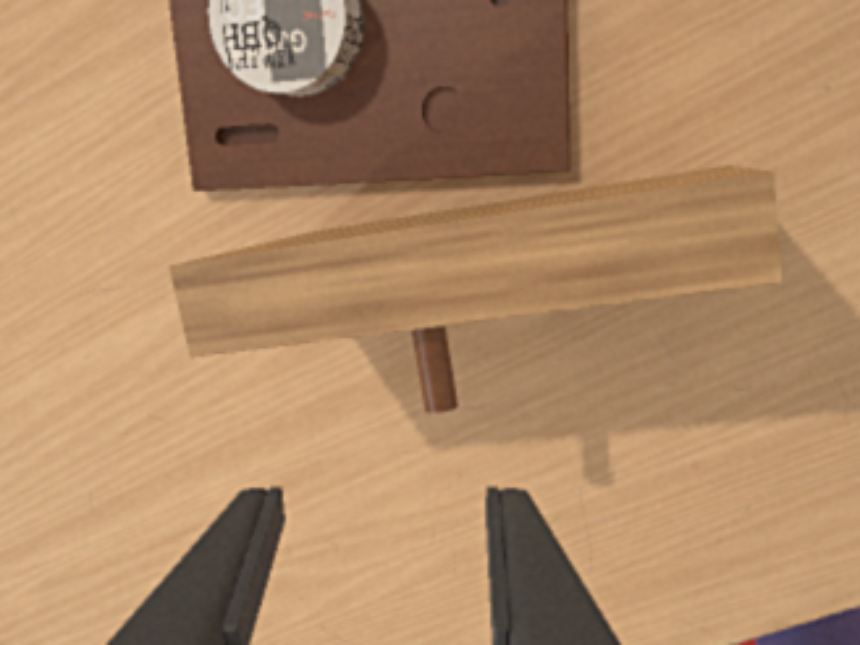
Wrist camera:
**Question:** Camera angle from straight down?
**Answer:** 17°

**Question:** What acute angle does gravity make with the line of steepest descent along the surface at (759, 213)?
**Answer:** 90°

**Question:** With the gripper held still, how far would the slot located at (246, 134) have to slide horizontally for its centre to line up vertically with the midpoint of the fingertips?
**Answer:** 5 inches

